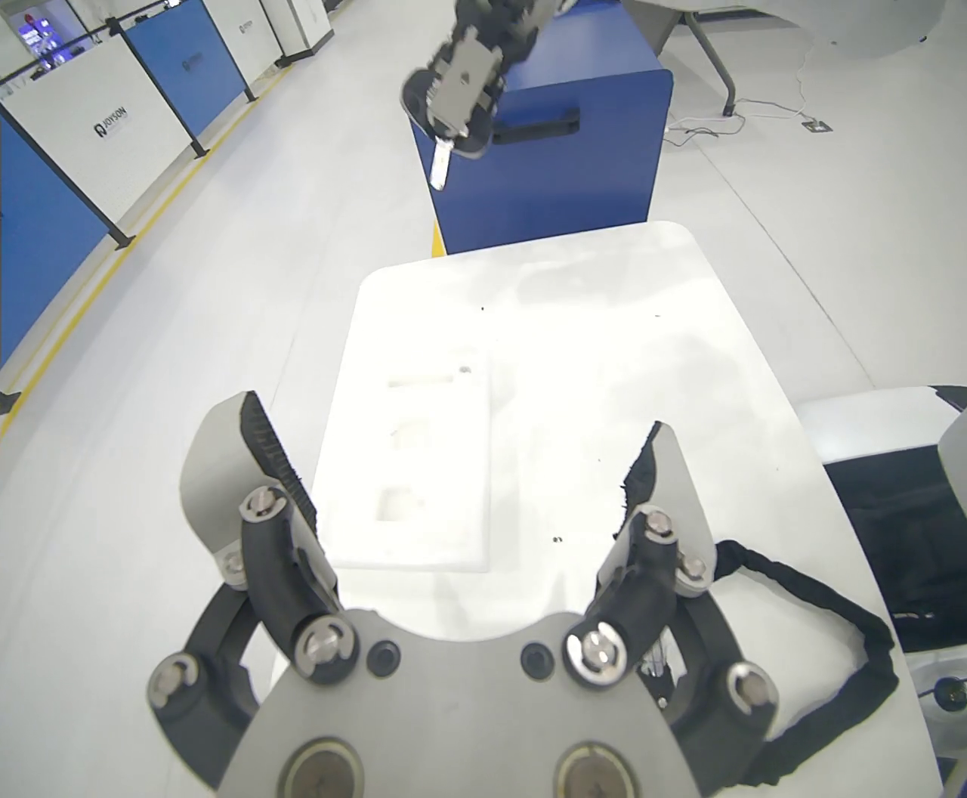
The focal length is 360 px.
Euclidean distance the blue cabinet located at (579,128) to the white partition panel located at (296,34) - 605.8cm
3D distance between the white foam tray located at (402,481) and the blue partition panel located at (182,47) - 502.6cm
